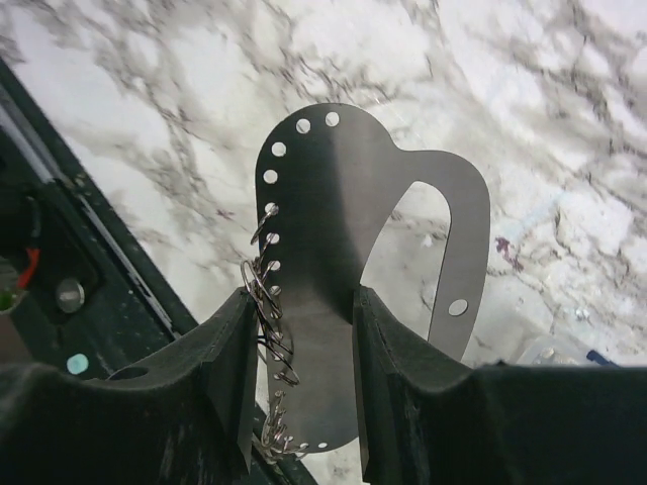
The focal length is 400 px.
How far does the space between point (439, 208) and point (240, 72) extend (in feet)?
0.597

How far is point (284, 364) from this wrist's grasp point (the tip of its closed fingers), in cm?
2.7

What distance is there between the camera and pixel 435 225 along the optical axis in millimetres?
262

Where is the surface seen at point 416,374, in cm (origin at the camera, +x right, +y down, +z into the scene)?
(1.6, 2.2, 6.9)

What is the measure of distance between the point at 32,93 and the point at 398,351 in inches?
17.06

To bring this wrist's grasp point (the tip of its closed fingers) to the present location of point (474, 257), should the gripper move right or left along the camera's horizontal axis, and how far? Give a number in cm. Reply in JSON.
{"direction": "right", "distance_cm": 5.8}

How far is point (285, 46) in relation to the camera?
0.291 meters

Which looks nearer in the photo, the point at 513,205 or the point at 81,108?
the point at 513,205

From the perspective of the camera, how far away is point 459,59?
0.256m

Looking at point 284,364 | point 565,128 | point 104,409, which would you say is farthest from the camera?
point 565,128

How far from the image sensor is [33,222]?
0.346 metres

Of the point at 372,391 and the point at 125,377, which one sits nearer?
the point at 125,377

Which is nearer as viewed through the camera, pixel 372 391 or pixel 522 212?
pixel 372 391

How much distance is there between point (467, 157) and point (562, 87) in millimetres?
68

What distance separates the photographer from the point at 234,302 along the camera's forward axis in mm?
123

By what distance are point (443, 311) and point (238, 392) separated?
3.36 inches

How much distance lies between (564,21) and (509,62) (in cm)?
3.8

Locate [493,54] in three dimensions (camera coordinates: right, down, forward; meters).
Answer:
(0.107, -0.122, 0.250)

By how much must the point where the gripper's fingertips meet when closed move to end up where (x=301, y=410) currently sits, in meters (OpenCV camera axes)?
(-0.004, 0.047, 0.010)

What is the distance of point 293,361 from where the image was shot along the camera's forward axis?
151 millimetres

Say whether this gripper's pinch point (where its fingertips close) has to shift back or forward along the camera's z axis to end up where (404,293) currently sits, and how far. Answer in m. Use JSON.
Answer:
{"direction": "forward", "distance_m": 0.119}

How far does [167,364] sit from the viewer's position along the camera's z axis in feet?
0.255

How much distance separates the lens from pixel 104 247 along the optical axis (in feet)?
1.123

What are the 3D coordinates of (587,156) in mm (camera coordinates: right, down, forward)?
(157, -54, 236)

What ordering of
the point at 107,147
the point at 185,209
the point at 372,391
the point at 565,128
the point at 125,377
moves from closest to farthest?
1. the point at 125,377
2. the point at 372,391
3. the point at 565,128
4. the point at 185,209
5. the point at 107,147

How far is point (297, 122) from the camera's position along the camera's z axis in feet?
0.364

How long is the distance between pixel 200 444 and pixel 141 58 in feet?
1.146
